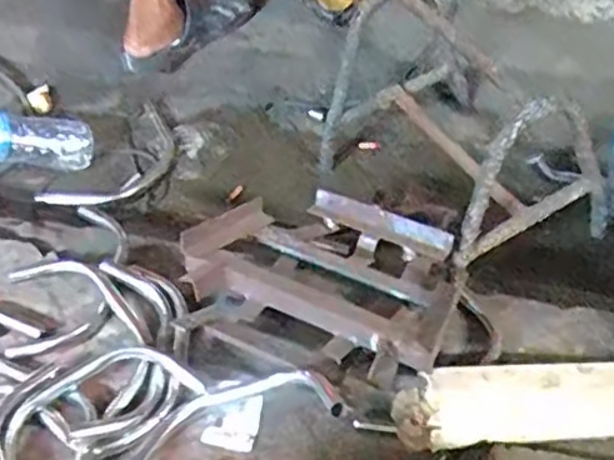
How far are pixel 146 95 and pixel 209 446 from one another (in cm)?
75.4

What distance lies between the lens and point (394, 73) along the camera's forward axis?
4.237 feet

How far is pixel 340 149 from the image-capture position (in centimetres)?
125.4

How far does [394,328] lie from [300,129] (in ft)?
1.782

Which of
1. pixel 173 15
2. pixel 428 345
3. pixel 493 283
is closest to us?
pixel 428 345

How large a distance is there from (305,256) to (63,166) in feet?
1.682

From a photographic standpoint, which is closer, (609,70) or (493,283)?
(493,283)

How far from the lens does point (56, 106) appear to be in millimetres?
1341

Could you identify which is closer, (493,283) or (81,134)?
(493,283)

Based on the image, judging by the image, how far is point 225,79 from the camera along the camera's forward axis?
134.1 cm

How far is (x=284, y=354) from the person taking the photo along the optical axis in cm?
86.4

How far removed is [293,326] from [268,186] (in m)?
0.494

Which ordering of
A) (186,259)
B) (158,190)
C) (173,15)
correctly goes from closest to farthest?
(186,259), (158,190), (173,15)

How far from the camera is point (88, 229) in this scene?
1.005 meters

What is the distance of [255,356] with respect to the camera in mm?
855

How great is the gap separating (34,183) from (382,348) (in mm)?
705

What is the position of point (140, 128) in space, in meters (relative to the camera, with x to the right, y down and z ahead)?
(-0.284, -0.174, 1.309)

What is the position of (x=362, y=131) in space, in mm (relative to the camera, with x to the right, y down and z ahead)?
(91, -162, 1260)

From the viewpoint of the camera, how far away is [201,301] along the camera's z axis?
86.7 centimetres

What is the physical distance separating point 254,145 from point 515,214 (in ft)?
1.601

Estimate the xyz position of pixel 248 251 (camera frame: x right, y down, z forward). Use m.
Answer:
(-0.071, 0.027, 0.925)

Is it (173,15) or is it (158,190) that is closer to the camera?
(158,190)

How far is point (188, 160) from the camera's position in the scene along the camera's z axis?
1.279 meters
